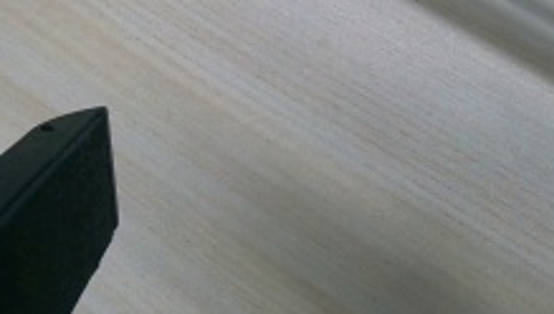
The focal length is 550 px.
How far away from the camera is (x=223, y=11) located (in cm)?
14.9

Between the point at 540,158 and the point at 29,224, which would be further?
the point at 540,158

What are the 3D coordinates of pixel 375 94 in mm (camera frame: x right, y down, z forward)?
(26, -16, 141)

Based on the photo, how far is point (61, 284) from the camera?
7.9 cm

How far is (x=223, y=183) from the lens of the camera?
0.141 meters

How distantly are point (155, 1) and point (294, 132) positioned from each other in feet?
0.180

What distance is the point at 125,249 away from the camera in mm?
141

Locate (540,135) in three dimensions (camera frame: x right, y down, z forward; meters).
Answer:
(0.066, -0.005, 0.135)

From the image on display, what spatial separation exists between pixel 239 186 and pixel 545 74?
0.083 metres

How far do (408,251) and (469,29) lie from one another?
2.36 inches

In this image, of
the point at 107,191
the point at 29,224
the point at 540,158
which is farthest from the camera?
the point at 540,158

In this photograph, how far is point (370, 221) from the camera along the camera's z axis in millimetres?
136

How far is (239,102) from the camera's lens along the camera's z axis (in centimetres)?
14.4

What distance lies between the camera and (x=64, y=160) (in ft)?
0.253

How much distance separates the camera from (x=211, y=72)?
0.481 feet

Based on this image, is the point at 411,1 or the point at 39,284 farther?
the point at 411,1

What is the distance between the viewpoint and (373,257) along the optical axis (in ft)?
0.441

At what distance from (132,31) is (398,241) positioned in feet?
0.295

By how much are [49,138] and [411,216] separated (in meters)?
0.087

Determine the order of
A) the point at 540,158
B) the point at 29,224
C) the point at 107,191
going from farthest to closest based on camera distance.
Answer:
1. the point at 540,158
2. the point at 107,191
3. the point at 29,224

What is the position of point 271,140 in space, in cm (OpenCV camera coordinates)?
(-0.1, -0.4, 14.2)

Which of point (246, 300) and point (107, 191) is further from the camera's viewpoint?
point (246, 300)

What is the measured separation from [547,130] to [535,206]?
19mm
